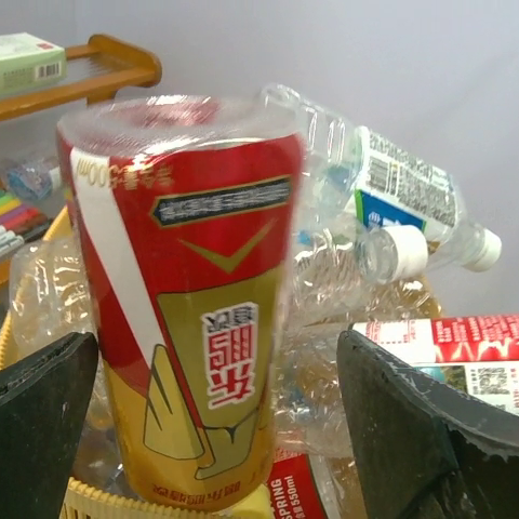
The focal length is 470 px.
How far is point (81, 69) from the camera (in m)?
0.510
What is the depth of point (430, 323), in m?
0.210
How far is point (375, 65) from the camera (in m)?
0.484
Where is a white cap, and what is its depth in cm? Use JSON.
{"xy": [491, 245], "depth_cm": 32.0}
